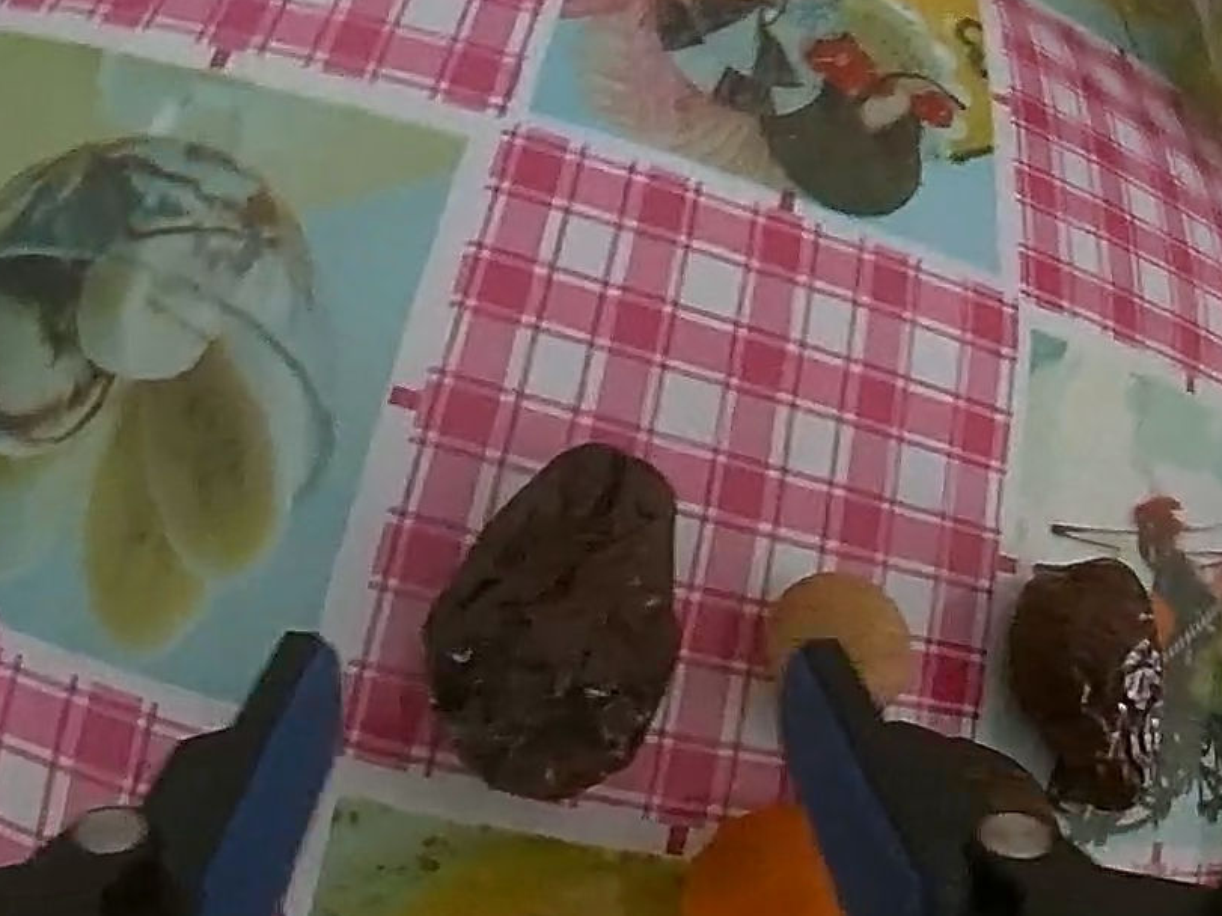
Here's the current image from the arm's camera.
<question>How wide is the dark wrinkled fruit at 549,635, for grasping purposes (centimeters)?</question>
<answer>3.5 cm</answer>
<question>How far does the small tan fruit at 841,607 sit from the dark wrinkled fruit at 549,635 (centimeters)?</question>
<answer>5.3 cm</answer>
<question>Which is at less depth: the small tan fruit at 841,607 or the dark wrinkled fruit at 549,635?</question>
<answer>the dark wrinkled fruit</answer>
